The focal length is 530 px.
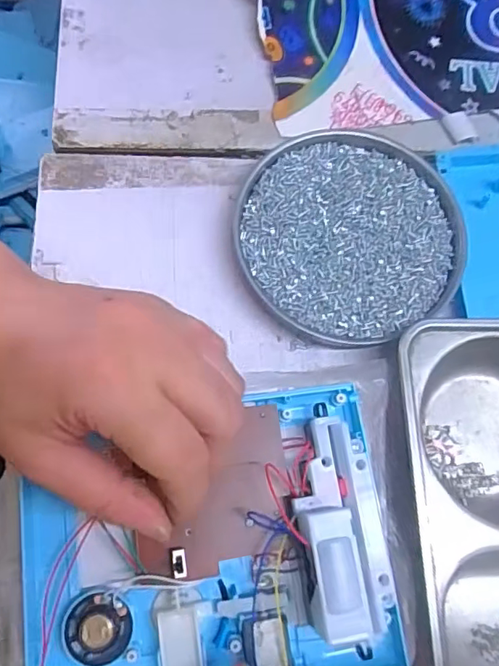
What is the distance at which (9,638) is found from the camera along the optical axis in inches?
9.17

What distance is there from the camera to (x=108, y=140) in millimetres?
344

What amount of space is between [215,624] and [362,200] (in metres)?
0.250

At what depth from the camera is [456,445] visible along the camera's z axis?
302 mm

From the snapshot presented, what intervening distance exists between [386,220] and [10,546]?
0.271m

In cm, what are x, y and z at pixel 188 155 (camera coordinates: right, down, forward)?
(-4.0, -11.6, 34.8)

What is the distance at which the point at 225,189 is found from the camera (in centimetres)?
34.5

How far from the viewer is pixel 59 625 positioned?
232mm

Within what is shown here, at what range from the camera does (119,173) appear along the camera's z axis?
1.120 feet

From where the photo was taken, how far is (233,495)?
9.87 inches

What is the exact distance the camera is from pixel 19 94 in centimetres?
78.8

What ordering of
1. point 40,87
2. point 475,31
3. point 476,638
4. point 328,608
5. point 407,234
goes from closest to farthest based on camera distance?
point 328,608
point 476,638
point 407,234
point 475,31
point 40,87

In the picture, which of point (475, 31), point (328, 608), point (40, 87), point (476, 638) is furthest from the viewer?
point (40, 87)

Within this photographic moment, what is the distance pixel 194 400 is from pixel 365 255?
6.98 inches

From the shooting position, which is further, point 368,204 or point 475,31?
point 475,31

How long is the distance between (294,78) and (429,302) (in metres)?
0.177

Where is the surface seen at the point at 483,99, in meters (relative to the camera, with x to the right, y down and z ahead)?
(0.161, -0.161, 0.364)

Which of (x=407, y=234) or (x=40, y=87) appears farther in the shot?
(x=40, y=87)

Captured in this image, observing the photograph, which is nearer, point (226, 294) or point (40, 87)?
point (226, 294)

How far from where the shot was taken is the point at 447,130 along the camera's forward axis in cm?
36.0

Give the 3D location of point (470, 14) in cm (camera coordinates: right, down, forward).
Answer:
(15.5, -22.3, 37.2)

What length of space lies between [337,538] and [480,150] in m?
0.270

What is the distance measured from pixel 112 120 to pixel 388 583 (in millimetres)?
312
